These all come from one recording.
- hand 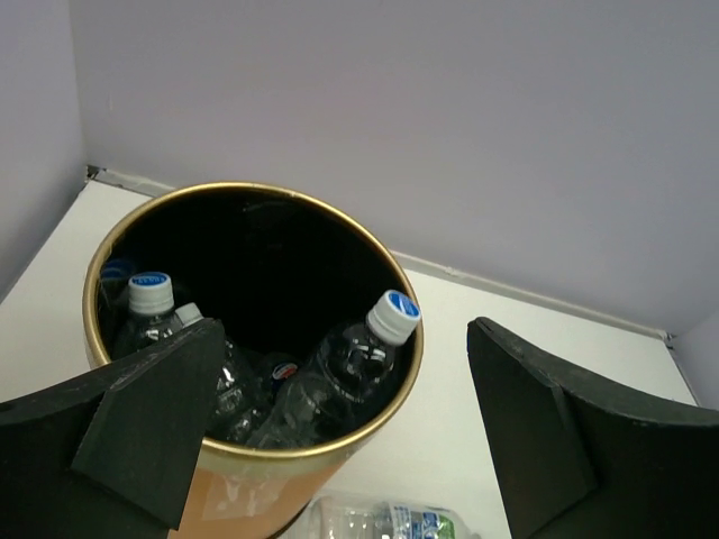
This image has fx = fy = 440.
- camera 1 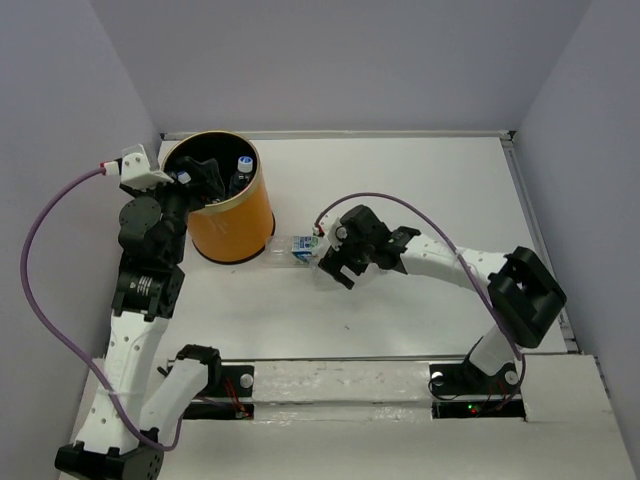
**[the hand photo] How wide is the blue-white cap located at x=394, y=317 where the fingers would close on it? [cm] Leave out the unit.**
3.0

